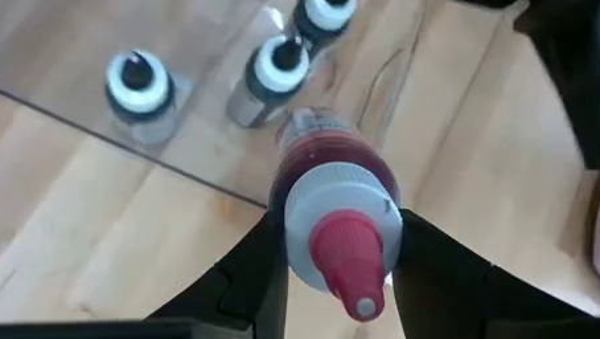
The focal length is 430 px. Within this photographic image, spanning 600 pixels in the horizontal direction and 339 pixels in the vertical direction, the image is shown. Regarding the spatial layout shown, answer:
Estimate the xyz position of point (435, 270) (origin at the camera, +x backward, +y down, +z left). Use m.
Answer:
(-0.074, 0.017, -0.023)

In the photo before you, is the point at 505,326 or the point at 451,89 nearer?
the point at 505,326

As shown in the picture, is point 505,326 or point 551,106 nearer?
point 505,326

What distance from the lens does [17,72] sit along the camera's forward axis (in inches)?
11.18

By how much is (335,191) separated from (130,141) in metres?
0.240

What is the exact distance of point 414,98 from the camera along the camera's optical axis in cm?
36.1

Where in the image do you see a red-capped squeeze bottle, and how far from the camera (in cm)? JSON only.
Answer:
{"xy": [331, 196], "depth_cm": 9.2}

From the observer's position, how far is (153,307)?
28.7 centimetres

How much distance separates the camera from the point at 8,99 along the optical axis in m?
0.282

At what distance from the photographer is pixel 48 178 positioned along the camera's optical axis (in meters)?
0.282

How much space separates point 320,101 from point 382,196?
0.829ft

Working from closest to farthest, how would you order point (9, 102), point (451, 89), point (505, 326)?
point (505, 326), point (9, 102), point (451, 89)

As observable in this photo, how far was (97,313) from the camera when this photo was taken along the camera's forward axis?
0.280 metres

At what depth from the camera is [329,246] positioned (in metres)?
0.088

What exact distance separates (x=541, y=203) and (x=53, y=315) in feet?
1.304

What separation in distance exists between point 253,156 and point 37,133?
0.144 m

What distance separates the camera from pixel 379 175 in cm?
10.5

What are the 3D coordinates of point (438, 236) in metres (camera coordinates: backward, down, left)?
(-0.087, 0.014, -0.028)
